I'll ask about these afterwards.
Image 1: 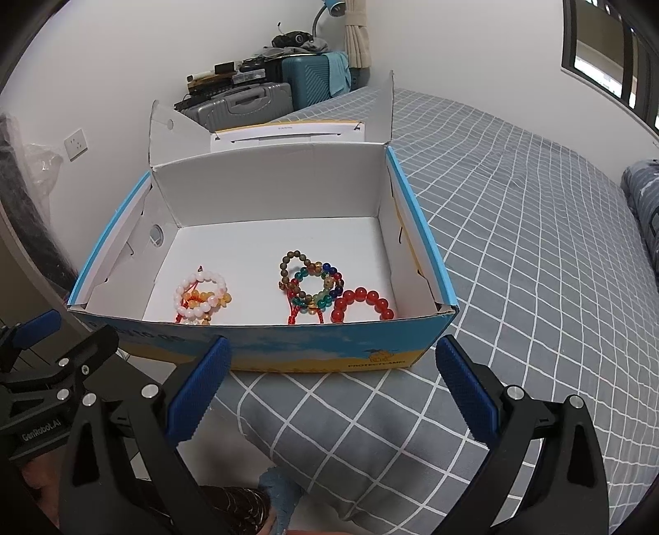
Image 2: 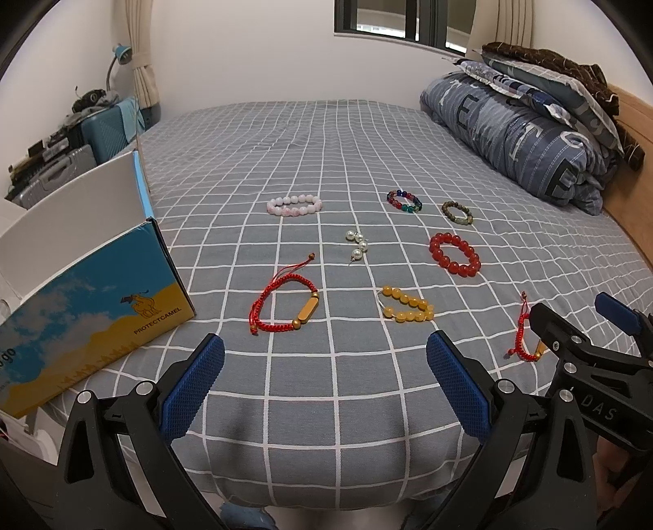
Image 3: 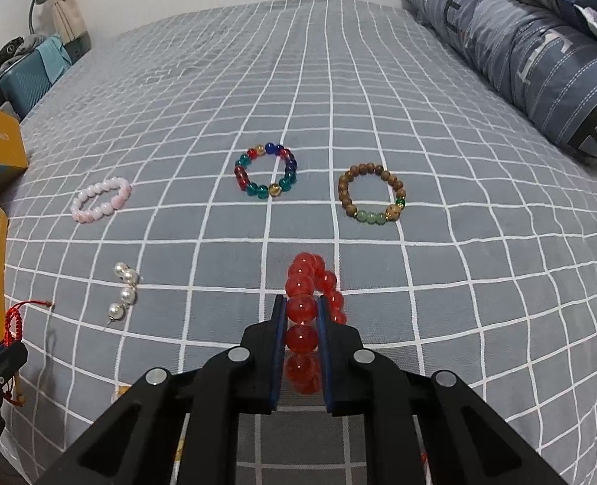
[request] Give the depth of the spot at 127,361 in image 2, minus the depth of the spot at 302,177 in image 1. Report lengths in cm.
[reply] -14.5 centimeters.
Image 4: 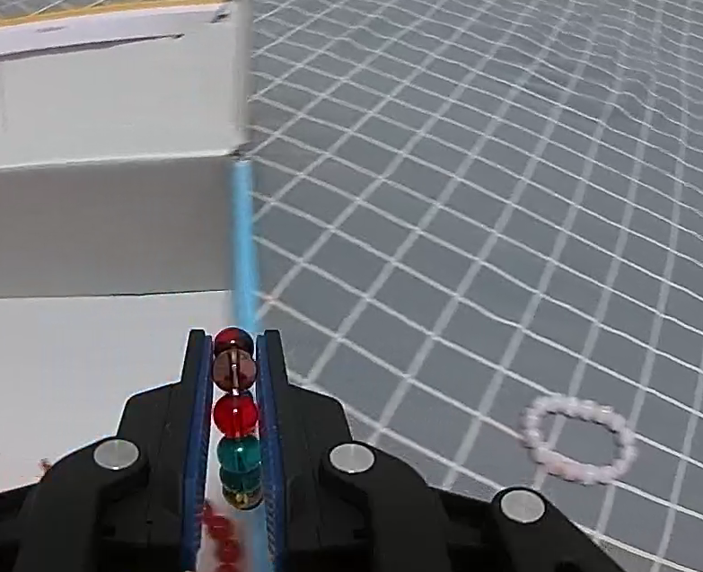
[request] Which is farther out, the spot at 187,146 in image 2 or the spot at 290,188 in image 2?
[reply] The spot at 187,146 in image 2.
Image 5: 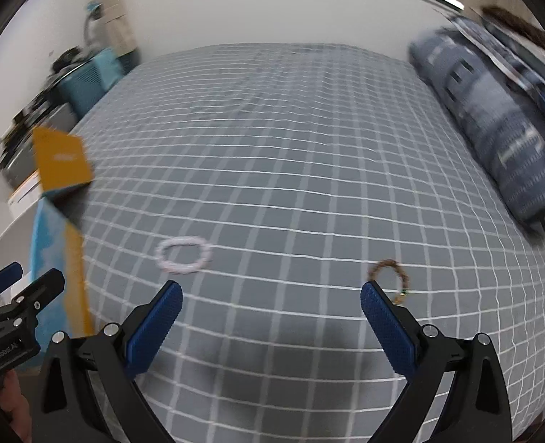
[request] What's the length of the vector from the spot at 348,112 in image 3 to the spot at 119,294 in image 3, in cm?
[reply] Roughly 30.8 centimeters.
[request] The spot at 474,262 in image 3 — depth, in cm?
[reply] Roughly 17.3 centimeters.
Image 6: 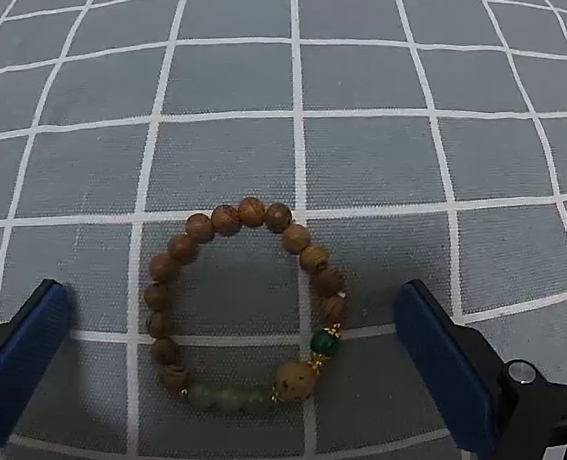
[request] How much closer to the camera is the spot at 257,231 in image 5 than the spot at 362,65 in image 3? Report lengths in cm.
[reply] 11.9 centimeters.
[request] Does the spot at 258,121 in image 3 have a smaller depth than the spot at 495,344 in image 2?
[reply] No.
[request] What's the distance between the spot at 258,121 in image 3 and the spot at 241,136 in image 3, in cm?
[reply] Roughly 3.6 centimeters.
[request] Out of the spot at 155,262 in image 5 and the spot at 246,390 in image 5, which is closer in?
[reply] The spot at 246,390 in image 5.
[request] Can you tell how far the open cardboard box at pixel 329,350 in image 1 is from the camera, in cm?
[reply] Roughly 17.3 centimeters.
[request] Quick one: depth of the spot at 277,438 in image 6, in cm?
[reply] Roughly 10.3 centimeters.
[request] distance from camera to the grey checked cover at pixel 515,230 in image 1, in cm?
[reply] Roughly 38.2 centimeters.
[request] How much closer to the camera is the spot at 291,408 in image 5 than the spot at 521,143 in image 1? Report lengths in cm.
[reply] 54.4 centimeters.
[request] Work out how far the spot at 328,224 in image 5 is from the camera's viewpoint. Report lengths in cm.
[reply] Roughly 29.9 centimeters.
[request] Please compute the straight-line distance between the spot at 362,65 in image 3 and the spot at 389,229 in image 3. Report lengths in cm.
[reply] Roughly 39.6 centimeters.
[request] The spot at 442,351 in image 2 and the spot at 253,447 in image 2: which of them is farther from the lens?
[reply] The spot at 253,447 in image 2.
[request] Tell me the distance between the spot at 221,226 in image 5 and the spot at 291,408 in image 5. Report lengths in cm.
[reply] Roughly 24.6 centimeters.
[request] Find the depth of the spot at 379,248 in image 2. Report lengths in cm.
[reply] Roughly 29.6 centimeters.
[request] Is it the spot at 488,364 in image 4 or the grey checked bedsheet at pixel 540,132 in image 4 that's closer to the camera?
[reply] The spot at 488,364 in image 4.
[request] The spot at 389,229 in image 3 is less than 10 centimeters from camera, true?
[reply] No.
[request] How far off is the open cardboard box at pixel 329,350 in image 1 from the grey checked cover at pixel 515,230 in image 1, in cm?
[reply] Roughly 41.5 centimeters.
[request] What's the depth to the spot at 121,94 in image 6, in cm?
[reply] Roughly 13.4 centimeters.
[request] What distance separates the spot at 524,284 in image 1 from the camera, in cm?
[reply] Roughly 28.9 centimeters.
